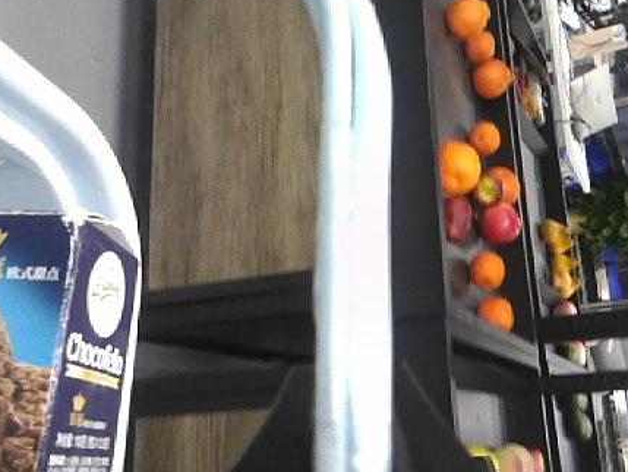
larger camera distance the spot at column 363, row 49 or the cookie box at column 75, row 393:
the cookie box at column 75, row 393
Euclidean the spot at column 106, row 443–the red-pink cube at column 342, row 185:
no red-pink cube in this image
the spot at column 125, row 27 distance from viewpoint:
57.7 inches
